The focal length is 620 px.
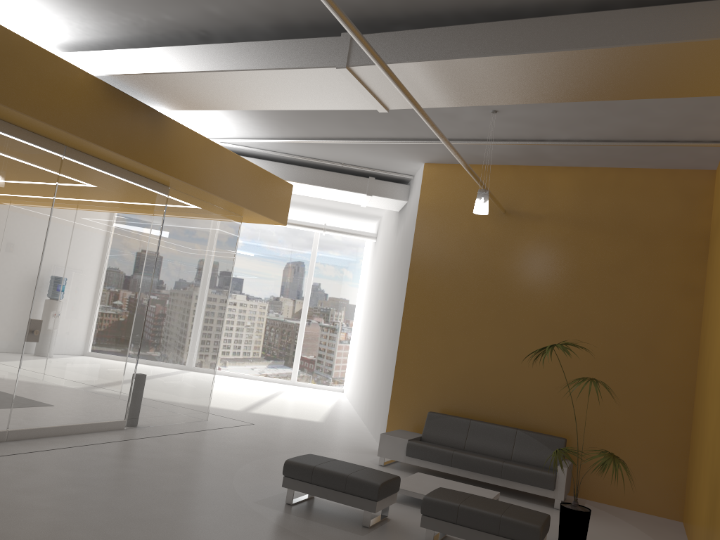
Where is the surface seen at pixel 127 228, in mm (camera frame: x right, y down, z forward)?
(-2960, -533, 7942)

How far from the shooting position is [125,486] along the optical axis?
5712 mm

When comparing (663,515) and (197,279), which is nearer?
(663,515)

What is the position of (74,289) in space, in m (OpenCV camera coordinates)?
(-3.34, 0.23, 7.30)

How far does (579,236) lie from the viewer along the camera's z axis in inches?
343

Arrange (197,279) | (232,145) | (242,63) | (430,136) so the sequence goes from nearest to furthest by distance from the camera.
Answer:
(242,63) < (430,136) < (197,279) < (232,145)

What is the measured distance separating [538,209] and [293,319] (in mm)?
9790

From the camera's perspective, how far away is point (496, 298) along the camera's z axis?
357 inches

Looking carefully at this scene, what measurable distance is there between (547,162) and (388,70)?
15.3 feet

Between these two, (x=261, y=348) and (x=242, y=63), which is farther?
(x=261, y=348)

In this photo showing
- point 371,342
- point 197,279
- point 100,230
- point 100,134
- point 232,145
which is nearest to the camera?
point 100,134

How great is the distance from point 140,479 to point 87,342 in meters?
2.23

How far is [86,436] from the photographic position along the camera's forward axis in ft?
24.4

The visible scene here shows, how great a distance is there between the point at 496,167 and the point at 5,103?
642 cm

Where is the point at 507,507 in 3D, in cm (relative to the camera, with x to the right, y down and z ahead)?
(127, 204, 536)

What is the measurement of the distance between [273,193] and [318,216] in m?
6.04

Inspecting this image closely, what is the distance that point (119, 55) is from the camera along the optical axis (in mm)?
6720

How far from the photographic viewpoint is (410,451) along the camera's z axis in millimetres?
8123

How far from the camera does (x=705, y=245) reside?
26.5ft

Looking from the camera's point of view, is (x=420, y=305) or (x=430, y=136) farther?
(x=420, y=305)

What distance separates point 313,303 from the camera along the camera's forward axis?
17536mm

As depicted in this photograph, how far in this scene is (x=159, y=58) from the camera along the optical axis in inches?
255

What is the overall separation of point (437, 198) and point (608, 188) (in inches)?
97.0
